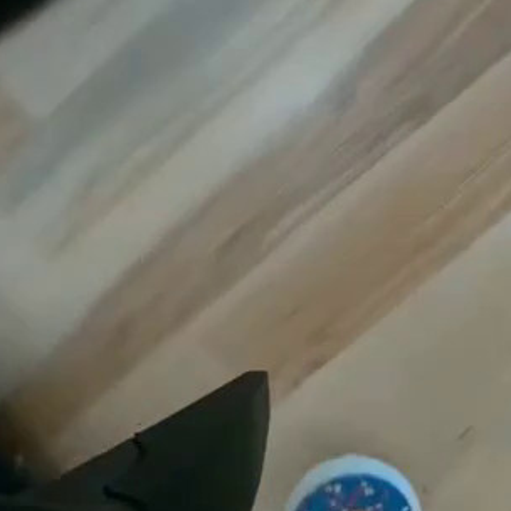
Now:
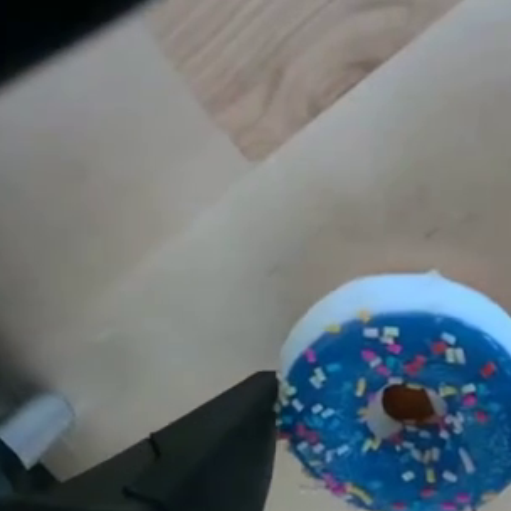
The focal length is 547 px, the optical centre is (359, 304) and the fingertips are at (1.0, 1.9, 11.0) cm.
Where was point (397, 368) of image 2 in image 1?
[345, 504]
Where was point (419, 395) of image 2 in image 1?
out of view
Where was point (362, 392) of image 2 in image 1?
out of view
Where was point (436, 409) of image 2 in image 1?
out of view
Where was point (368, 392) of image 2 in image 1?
out of view
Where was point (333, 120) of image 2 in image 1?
[309, 387]
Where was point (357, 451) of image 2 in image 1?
out of view
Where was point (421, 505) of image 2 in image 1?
out of view
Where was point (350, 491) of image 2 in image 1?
out of view
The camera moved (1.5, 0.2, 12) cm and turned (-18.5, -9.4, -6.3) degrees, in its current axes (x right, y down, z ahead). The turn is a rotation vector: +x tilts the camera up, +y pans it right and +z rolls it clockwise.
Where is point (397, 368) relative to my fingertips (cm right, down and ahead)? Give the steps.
Match in image 1: (345, 504)
Lens distortion: too large to triangulate
Depth ≈ 9.4 cm
Right of the camera = (x - centre x) × depth / focal length = (397 - 359) × 9.4 / 547 = 0.7 cm
Down from the camera = (y - centre y) × depth / focal length = (368 - 304) × 9.4 / 547 = 1.1 cm
From the fingertips = (right, down, depth) - fingertips = (0.7, 1.1, 9.4) - (1.0, 1.9, 11.0) = (-0.3, -0.8, -1.6) cm
If I closed now, would that point be between the fingertips? maybe
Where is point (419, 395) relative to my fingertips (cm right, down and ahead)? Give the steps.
Match in image 1: out of view, so can't triangulate
Depth ≈ 10.3 cm
Right of the camera = (x - centre x) × depth / focal length = (419 - 359) × 10.3 / 547 = 1.1 cm
Down from the camera = (y - centre y) × depth / focal length = (395 - 304) × 10.3 / 547 = 1.7 cm
From the fingertips = (right, down, depth) - fingertips = (1.1, 1.7, 10.3) - (1.0, 1.9, 11.0) = (0.1, -0.2, -0.7) cm
If I closed now, would that point be between the fingertips? yes
